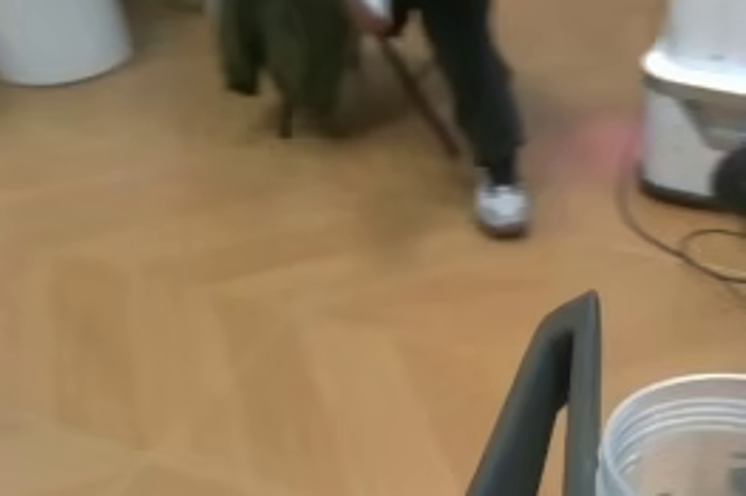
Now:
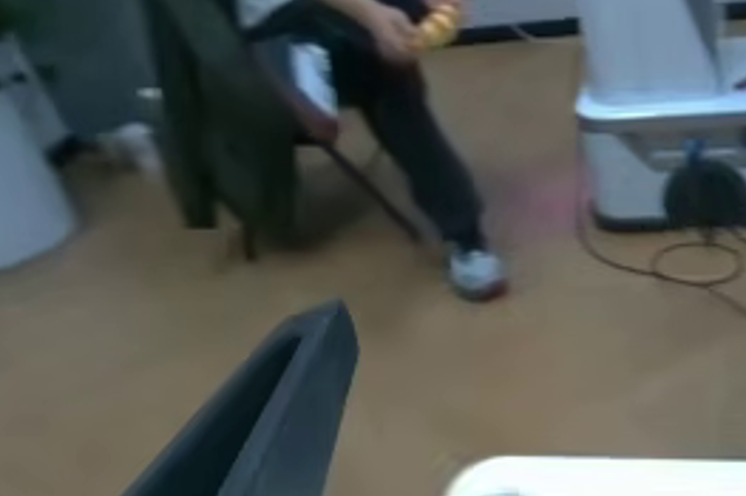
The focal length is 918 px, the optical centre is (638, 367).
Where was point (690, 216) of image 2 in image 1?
[736, 203]
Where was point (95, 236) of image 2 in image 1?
[142, 73]
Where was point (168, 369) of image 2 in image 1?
[169, 232]
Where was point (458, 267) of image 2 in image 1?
[483, 198]
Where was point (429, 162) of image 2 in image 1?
[476, 83]
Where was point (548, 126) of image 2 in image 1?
[615, 68]
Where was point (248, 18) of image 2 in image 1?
out of view
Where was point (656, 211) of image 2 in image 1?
[702, 188]
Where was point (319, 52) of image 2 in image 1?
out of view
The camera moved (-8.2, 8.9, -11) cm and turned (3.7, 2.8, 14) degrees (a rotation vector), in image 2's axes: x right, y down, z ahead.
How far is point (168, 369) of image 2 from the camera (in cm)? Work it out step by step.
Match in image 1: (169, 232)
Lens distortion: small
With the camera's turn undone = (169, 232) rotated by (-3.7, -2.8, -14) degrees = (101, 414)
Disparity in x = 101 - 168 = -67 px
Pixels from centre = 101 - 638 = -537 px
Depth = (focal length * move right - pixels from centre * move ahead) / disparity = (918 * (-8.2) - (-537) * (-11)) / (-67) = (-7527.6 - 5907) / (-67) = -13434.6 / (-67) = 200.5 cm
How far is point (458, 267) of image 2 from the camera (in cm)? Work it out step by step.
Match in image 1: (483, 198)
Lens distortion: small
With the camera's turn undone = (483, 198) rotated by (-3.7, -2.8, -14) degrees = (409, 305)
Disparity in x = 409 - 458 = -49 px
Pixels from centre = 409 - 638 = -229 px
Depth = (focal length * move right - pixels from centre * move ahead) / disparity = (918 * (-8.2) - (-229) * (-11)) / (-49) = (-7527.6 - 2519) / (-49) = -10046.6 / (-49) = 205.0 cm
